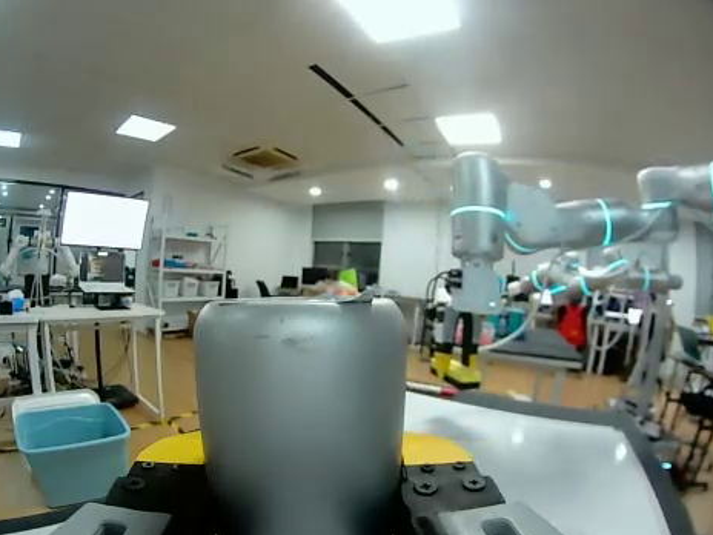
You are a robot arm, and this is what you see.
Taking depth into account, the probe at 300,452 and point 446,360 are 0.54 m apart.
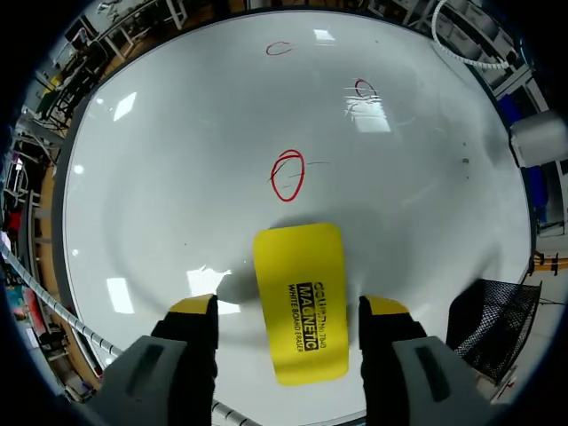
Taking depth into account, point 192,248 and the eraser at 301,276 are 0.08 m apart.
